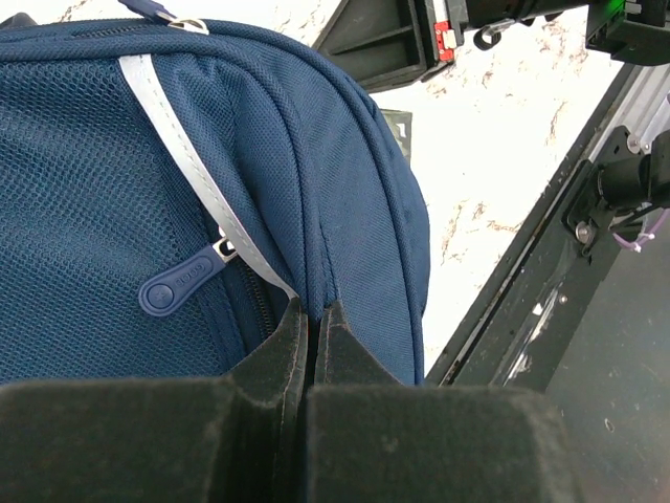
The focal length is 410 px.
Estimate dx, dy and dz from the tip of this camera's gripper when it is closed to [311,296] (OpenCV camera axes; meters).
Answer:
(-0.002, -0.006, -0.020)

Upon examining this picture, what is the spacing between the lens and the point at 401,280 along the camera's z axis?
16.5 cm

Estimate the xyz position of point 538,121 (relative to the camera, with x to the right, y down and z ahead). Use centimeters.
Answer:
(26.6, -17.9, 53.8)

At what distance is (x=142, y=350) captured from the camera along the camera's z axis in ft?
0.482

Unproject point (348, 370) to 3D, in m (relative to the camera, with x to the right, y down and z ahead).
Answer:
(0.002, 0.023, 0.084)

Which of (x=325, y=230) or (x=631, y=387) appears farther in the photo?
(x=631, y=387)

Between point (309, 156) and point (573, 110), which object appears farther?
point (573, 110)

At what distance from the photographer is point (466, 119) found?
491 millimetres

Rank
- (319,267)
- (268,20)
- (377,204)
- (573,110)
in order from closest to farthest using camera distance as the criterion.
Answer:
(319,267) → (377,204) → (268,20) → (573,110)

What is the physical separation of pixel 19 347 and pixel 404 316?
13.9 cm

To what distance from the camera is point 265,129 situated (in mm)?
134

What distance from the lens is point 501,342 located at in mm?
497

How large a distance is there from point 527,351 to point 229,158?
0.485 m

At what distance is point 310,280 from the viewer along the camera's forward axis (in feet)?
0.425

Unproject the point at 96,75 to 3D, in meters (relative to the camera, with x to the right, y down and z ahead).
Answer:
(-0.078, -0.058, 0.131)

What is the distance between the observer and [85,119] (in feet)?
0.444

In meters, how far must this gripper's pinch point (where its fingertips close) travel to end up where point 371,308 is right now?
0.019

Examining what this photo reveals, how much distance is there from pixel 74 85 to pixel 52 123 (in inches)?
0.59

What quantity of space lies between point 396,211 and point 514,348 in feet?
1.357

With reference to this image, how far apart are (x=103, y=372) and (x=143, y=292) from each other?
0.033 meters

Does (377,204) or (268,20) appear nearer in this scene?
(377,204)

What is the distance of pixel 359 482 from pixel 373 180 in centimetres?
13.9

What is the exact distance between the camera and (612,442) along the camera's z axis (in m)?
0.561

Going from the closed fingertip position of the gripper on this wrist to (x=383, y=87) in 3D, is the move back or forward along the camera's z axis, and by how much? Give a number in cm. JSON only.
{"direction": "forward", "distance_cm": 10.4}

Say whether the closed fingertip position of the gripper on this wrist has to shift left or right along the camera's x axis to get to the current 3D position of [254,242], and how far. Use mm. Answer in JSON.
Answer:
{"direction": "left", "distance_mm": 21}

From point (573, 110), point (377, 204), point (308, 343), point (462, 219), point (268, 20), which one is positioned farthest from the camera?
point (573, 110)

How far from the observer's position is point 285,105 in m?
0.134
